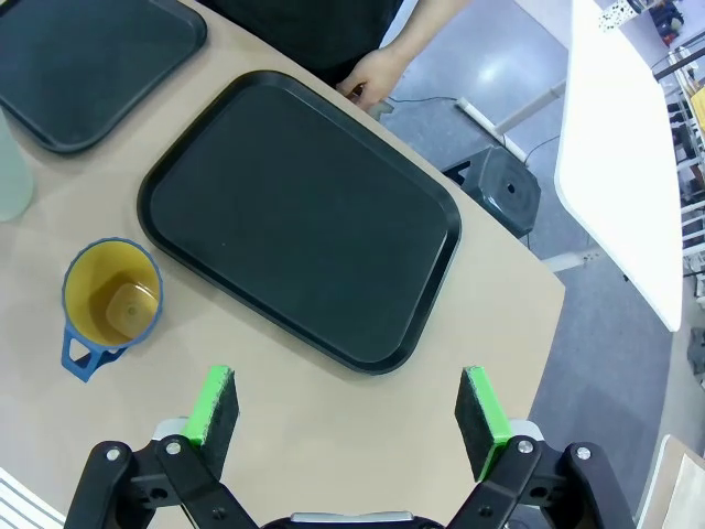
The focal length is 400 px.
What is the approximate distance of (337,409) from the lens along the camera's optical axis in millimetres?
414

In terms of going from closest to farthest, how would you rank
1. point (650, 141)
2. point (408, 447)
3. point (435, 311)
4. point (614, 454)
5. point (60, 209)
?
1. point (60, 209)
2. point (408, 447)
3. point (435, 311)
4. point (650, 141)
5. point (614, 454)

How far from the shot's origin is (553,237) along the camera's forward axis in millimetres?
1911

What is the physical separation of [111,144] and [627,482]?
284.9 cm

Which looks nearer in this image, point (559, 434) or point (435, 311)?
point (435, 311)

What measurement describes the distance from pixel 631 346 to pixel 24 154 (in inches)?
107.32

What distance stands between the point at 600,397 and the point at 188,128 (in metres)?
2.234

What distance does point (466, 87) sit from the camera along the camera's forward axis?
1.899 meters

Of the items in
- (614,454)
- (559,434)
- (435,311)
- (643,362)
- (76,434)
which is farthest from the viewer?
(643,362)

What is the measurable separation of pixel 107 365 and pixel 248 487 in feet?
0.616

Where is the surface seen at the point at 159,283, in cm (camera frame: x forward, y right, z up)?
(26.6, -14.0, -0.8)

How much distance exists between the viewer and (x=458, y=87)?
1.872 meters

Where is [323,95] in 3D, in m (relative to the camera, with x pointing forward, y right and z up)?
(0.489, -0.039, 0.233)

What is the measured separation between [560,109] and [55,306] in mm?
2742

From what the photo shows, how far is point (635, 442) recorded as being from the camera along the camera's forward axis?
74.43 inches

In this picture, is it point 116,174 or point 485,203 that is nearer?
point 116,174

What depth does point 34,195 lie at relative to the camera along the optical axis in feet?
1.065

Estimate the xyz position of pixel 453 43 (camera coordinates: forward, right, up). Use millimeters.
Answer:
(1952, 566, 1293)

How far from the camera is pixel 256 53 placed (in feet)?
1.512

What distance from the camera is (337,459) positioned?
0.402 metres

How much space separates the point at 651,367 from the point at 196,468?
289.5 cm

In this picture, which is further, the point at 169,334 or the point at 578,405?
the point at 578,405

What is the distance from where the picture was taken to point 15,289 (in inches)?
11.92
